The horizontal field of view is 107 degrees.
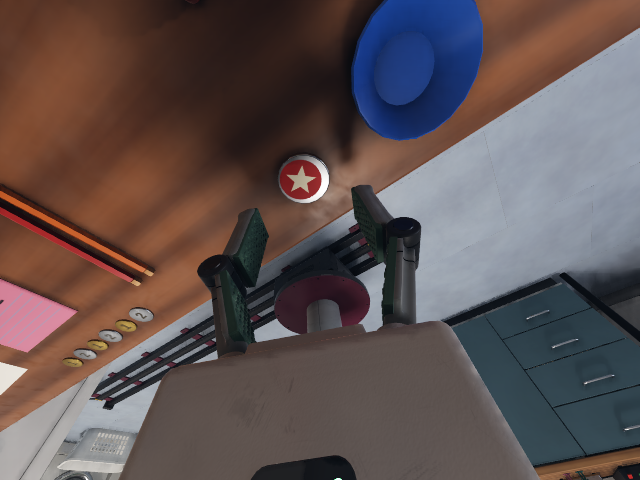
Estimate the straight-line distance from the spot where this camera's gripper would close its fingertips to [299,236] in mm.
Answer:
73

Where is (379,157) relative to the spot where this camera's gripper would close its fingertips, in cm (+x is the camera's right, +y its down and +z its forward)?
(5.5, -5.2, 3.1)

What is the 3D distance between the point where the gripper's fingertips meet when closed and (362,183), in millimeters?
71

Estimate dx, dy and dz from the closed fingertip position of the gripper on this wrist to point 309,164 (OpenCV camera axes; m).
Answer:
(0.000, -0.044, 0.024)

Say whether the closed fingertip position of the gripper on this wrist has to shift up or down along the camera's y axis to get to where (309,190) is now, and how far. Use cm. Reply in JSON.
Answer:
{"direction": "up", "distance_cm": 2.7}

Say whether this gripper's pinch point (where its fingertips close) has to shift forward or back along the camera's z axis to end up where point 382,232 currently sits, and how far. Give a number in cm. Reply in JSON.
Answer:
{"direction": "back", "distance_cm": 3.9}

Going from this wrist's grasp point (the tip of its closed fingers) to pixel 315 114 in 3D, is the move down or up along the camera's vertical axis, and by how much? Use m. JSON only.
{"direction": "up", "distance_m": 0.075}

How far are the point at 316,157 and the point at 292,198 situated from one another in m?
0.04

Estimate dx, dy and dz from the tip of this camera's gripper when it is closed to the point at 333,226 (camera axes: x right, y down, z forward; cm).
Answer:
(7.6, -5.4, 103.6)

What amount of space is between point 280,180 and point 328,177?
3.8 cm

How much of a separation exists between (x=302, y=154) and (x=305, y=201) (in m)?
0.04

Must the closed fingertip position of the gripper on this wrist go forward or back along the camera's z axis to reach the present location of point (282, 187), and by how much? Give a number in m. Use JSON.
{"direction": "forward", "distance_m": 0.033}

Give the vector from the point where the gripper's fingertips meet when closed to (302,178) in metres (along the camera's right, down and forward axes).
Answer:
(-0.006, -0.035, 0.030)

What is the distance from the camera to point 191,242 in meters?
0.22

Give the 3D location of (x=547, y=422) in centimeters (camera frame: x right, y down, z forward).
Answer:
(110.1, 88.3, 115.0)

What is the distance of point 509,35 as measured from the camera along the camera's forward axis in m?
0.15

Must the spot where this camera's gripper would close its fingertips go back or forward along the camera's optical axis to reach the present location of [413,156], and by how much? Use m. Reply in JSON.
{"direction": "forward", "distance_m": 0.033}

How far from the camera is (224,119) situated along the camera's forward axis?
0.16 metres

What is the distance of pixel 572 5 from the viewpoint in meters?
0.14

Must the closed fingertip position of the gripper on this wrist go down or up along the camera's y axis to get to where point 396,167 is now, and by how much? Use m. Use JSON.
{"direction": "up", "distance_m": 0.046}
